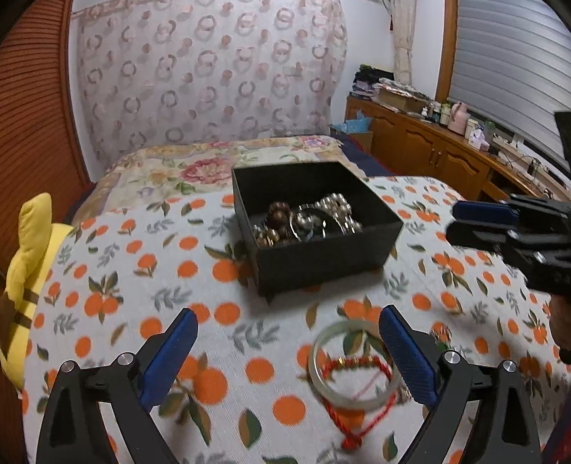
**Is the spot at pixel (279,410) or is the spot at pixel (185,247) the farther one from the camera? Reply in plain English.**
The more distant is the spot at pixel (185,247).

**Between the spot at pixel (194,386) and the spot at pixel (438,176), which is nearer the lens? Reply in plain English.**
The nearer one is the spot at pixel (194,386).

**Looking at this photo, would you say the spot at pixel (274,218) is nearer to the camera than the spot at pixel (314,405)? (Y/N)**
N

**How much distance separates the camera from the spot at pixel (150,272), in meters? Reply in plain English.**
I'd say 0.197m.

